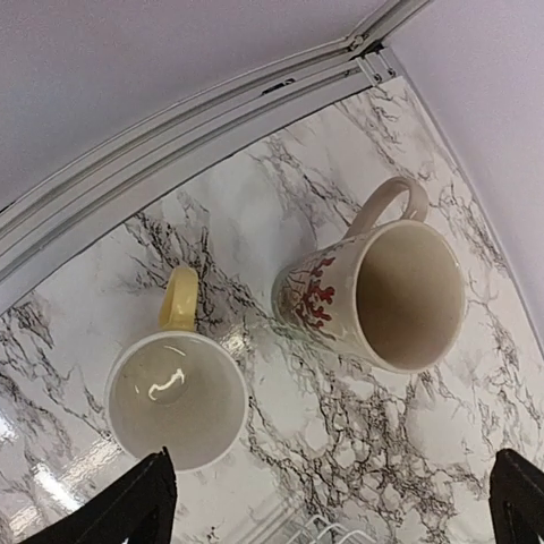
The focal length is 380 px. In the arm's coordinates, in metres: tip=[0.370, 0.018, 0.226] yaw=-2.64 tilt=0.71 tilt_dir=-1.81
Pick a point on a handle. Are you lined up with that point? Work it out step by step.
Handle: pixel (178, 308)
Where the gripper would land if it went straight down: (194, 369)
Gap right in the picture ≈ -0.021 m
Gap up in the picture ≈ 0.046 m
Picture right, in the arm's axes = (cos(yaw), sin(yaw)) = (cos(-2.64), sin(-2.64)) = (-0.877, -0.481)
Picture up, in the arm's axes = (-sin(yaw), cos(yaw)) = (0.481, -0.877)
Move = gap right × picture right + gap up × picture up = -0.021 × (-0.877, -0.481) + 0.046 × (0.481, -0.877) = (0.041, -0.030) m
New position = tip + move = (0.370, 0.018) + (0.041, -0.030) = (0.411, -0.012) m
Length of the move = √(0.041² + (-0.030)²) = 0.051 m
Lined up (within 0.02 m)? 0.051 ≥ 0.02, so no
